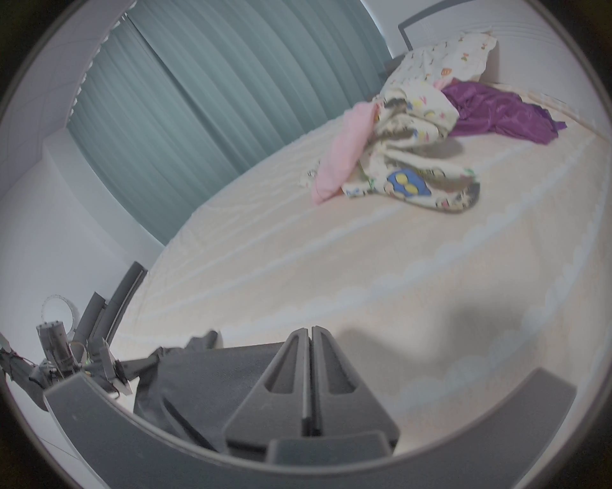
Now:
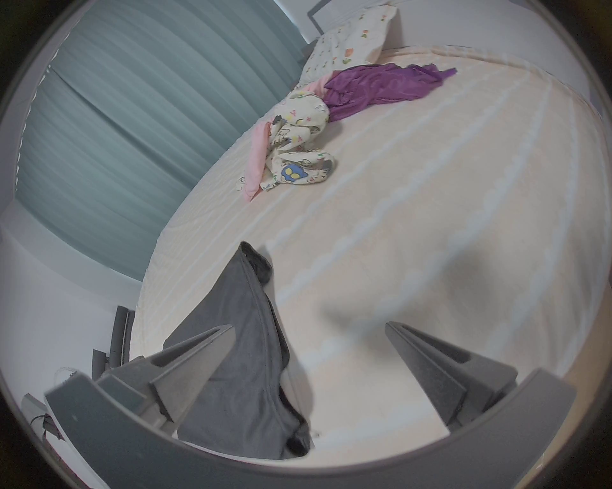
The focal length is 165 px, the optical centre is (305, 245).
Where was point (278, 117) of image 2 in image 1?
[397, 101]
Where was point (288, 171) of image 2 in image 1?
[401, 178]
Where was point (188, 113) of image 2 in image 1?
[257, 98]
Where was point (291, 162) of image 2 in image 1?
[408, 167]
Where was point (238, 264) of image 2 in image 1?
moved
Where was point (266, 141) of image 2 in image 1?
[371, 127]
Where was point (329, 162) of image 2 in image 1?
[477, 187]
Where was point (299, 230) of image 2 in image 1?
[422, 288]
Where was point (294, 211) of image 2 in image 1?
[408, 246]
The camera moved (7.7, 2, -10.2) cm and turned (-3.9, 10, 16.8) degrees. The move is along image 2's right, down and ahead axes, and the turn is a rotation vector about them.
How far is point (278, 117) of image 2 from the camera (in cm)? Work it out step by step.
Same point in image 1: (397, 101)
Lens distortion: too large to triangulate
Depth by eye ≈ 24.4 cm
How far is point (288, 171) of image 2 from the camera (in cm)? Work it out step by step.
Same point in image 1: (401, 178)
Lens distortion: too large to triangulate
Depth by eye ≈ 26.0 cm
